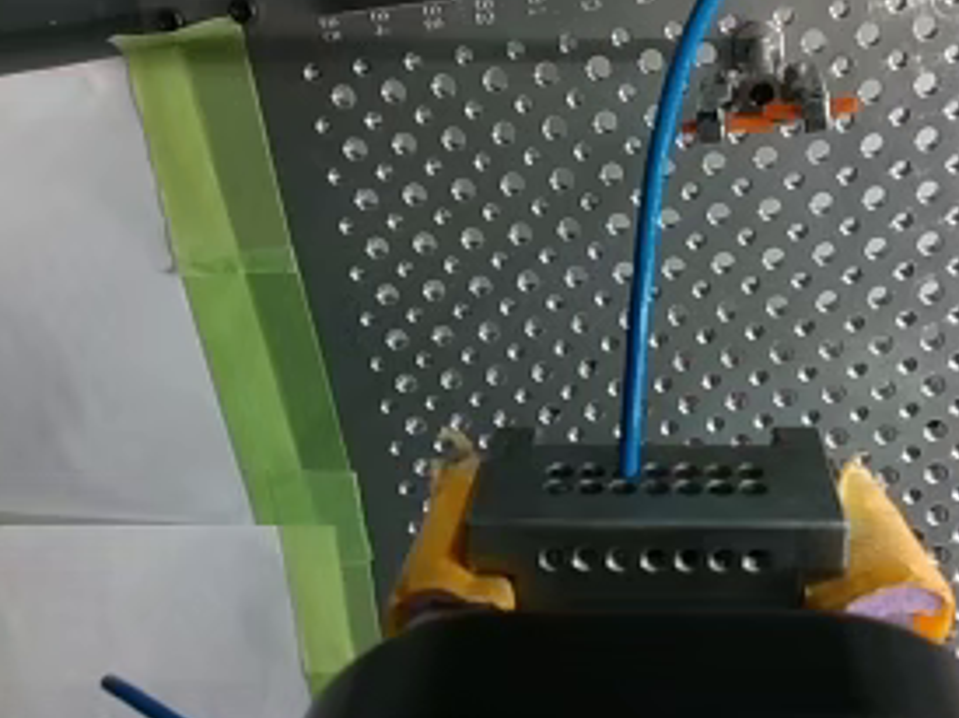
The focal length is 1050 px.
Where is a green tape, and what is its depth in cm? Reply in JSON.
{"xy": [187, 64], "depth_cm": 40.9}
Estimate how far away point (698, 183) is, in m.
0.410
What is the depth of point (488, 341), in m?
0.441
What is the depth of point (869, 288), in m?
0.419
